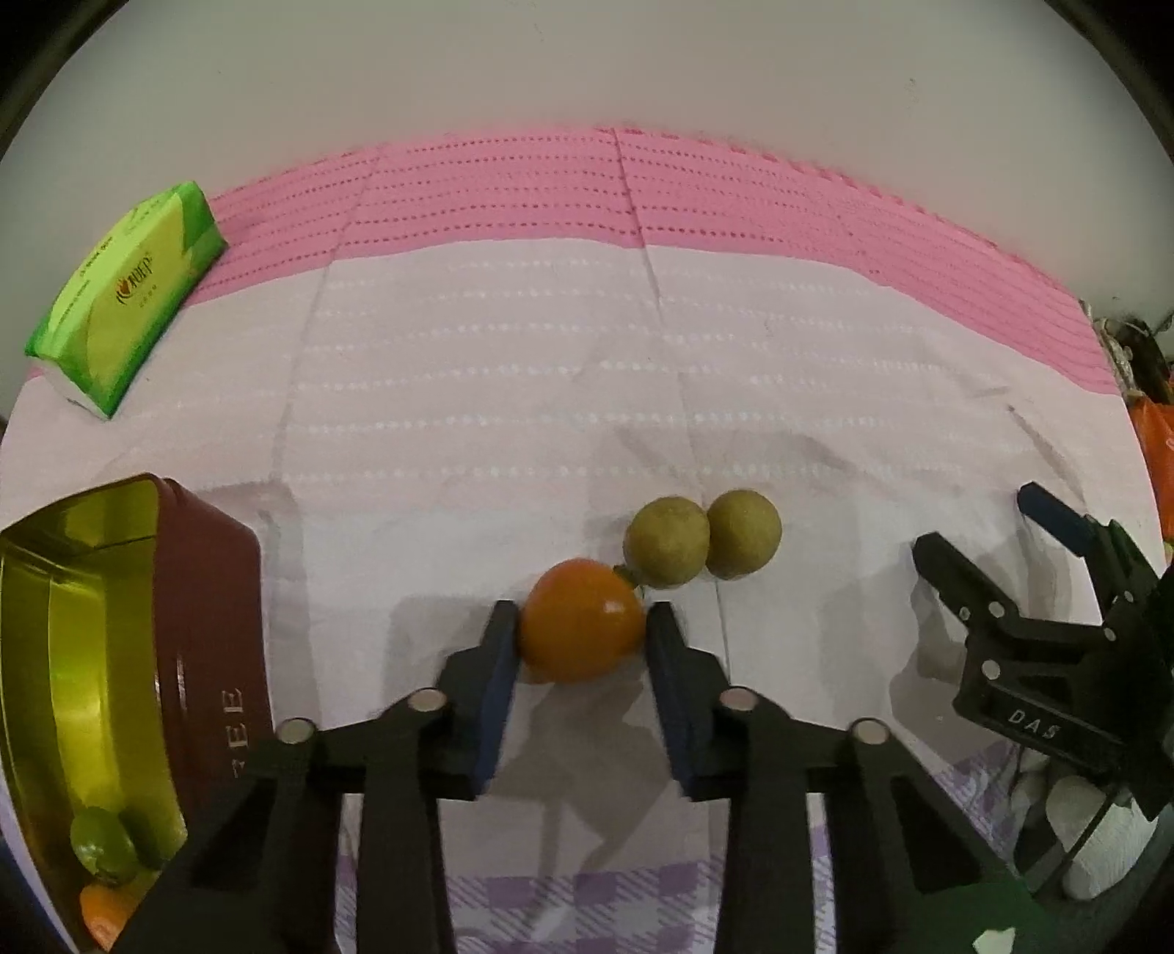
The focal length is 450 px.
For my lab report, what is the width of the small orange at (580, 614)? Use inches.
1.3 in
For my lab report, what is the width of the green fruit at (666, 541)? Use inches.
0.9 in
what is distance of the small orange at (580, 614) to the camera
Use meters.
0.104 m
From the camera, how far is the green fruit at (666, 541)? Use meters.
0.121 m
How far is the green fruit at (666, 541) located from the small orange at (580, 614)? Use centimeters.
3.2 cm
